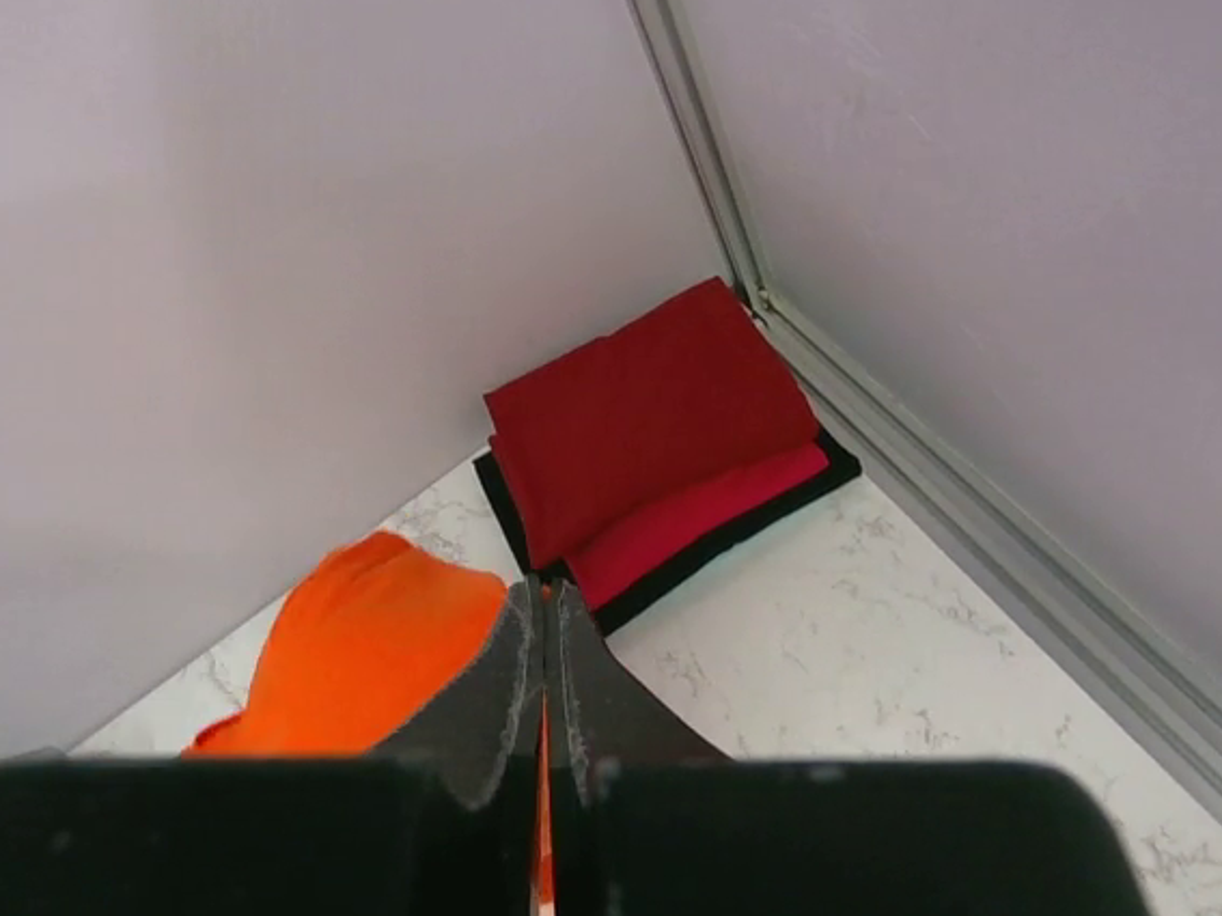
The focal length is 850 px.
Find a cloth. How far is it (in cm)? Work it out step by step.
Position in the image: (682, 397)
Edge pixels: (504, 479), (774, 353)
Size in pixels = √((774 - 504)² + (479 - 353)²) = 298 px
Actual size ≈ 25.1 cm
Distance from the camera = focal length × actual size / size in pixels = 850 × 25.1 / 298 = 71.6 cm
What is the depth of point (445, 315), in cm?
73.8
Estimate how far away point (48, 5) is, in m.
0.482
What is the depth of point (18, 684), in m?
0.811
